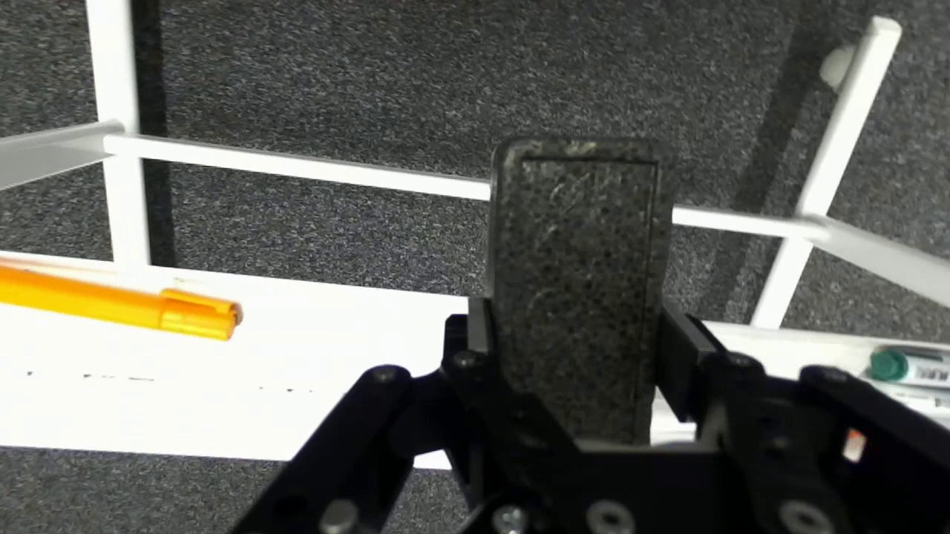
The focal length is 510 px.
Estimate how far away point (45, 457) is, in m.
1.184
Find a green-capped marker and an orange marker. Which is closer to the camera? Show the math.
Green-capped marker: pixel (910, 368), depth: about 27.6 cm
Orange marker: pixel (112, 300), depth: about 23.2 cm
Comparison: 23.2 < 27.6
Closer: orange marker
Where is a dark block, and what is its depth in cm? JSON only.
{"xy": [580, 238], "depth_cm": 14.8}
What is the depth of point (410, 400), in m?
0.118
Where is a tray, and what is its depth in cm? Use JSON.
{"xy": [297, 334], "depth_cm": 25.6}
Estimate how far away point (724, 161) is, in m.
1.053
